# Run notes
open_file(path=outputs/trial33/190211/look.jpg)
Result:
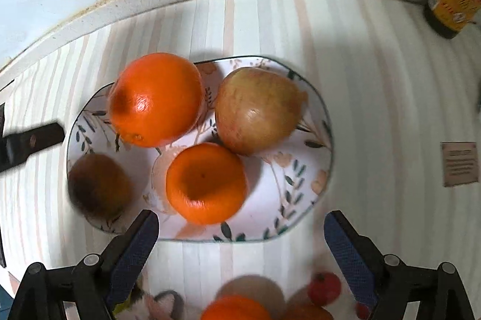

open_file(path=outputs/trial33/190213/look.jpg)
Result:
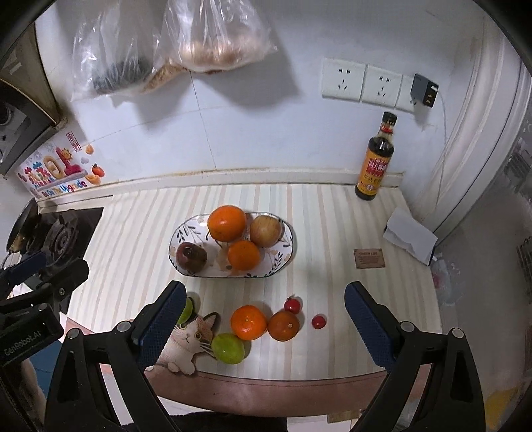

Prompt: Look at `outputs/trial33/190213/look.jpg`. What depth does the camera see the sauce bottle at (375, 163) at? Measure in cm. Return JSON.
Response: {"value_cm": 41.3}

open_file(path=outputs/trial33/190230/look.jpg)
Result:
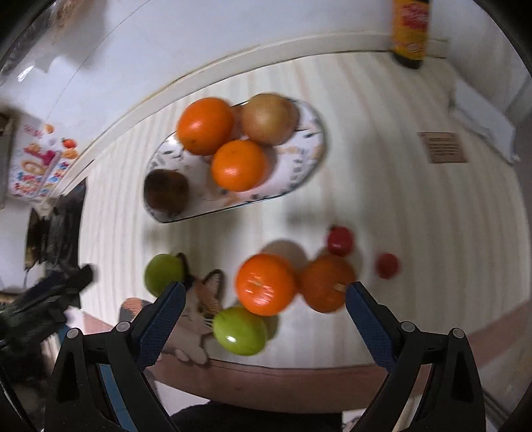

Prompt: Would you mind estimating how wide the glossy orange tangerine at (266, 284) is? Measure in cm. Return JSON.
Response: {"value_cm": 6.0}

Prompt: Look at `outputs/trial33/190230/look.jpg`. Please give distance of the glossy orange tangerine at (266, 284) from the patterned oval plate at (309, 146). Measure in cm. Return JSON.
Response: {"value_cm": 16.0}

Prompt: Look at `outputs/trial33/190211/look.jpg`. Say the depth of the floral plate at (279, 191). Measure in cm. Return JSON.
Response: {"value_cm": 18.7}

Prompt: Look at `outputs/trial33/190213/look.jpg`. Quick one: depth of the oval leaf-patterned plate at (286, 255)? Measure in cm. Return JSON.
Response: {"value_cm": 41.6}

